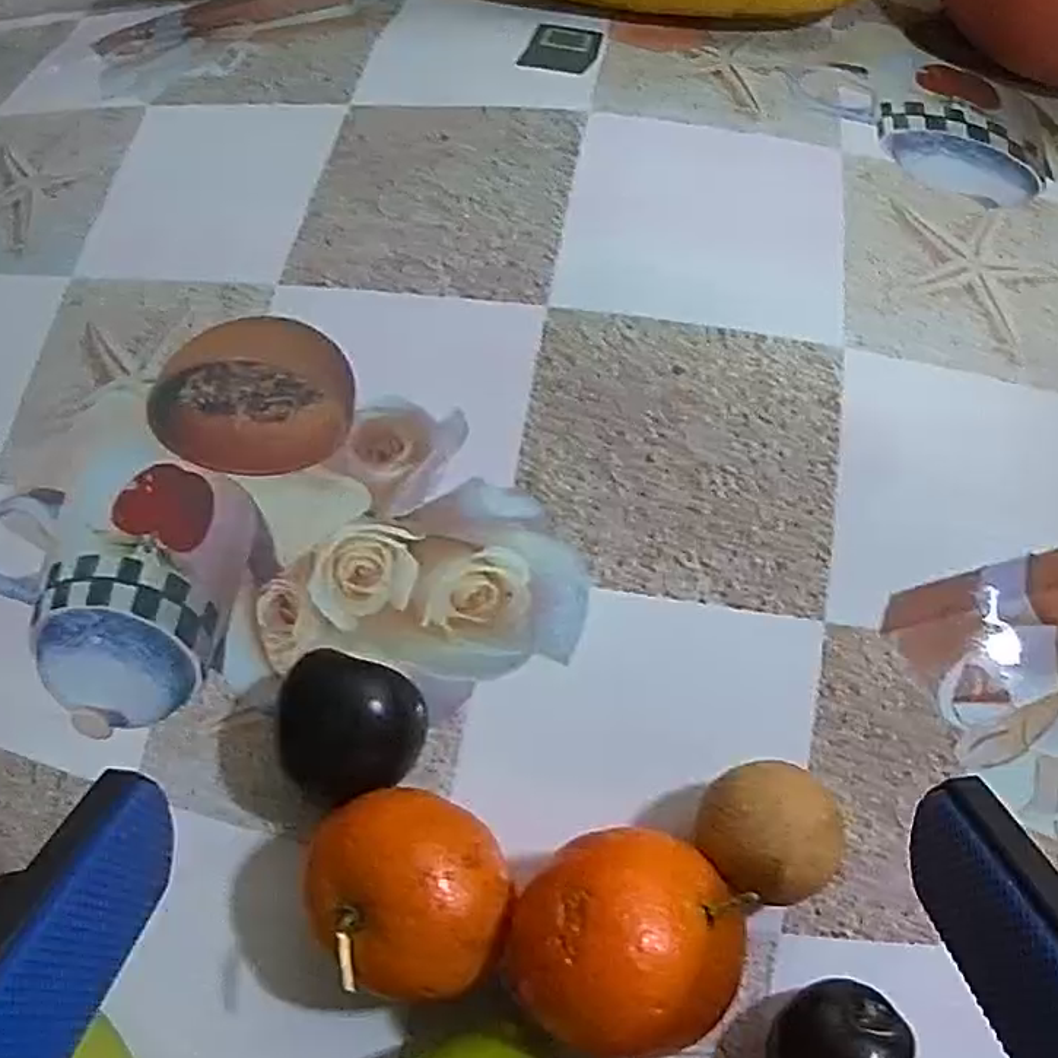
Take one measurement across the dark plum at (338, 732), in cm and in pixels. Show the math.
Real size ≈ 2.7 cm
Endpoints: (273, 712), (419, 758)
Size in pixels = √((419 − 273)² + (758 − 712)²) = 153 px
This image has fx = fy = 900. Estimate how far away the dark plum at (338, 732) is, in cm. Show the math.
Distance = focal length × real size ÷ size in pixels = 900 × 2.7 ÷ 153 = 15.9 cm
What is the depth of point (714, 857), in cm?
14.0
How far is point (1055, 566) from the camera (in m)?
0.17
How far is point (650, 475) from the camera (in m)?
0.18
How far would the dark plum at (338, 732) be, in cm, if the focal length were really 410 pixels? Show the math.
Distance = focal length × real size ÷ size in pixels = 410 × 2.7 ÷ 153 = 7.2 cm
